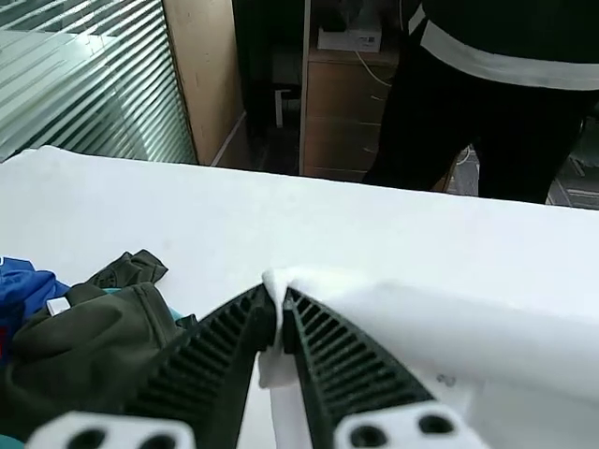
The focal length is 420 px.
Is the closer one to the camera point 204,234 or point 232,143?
point 204,234

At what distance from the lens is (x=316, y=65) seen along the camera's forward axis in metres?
1.43

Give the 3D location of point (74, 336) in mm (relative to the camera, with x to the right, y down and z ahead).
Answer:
(-174, 86, 329)

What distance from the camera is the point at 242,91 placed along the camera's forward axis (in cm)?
182.0

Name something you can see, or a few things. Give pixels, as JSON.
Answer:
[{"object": "white shirt", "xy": [421, 327]}]

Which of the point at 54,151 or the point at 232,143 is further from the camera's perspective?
the point at 232,143

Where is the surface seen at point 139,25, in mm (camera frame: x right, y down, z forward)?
(-381, -478, 1018)

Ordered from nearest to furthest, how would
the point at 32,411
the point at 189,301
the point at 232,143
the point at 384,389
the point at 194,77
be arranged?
the point at 384,389
the point at 32,411
the point at 189,301
the point at 194,77
the point at 232,143

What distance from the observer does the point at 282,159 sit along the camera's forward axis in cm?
209.3

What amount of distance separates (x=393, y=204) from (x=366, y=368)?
0.51 metres

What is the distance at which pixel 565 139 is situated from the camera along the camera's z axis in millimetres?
863

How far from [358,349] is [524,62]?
0.76 metres

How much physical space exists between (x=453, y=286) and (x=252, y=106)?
1.71 m

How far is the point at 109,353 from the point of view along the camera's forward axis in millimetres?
335

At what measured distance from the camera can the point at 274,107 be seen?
2.29m

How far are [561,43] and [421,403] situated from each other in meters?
0.78

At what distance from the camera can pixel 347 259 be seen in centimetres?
50.5

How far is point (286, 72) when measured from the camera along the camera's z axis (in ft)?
7.01
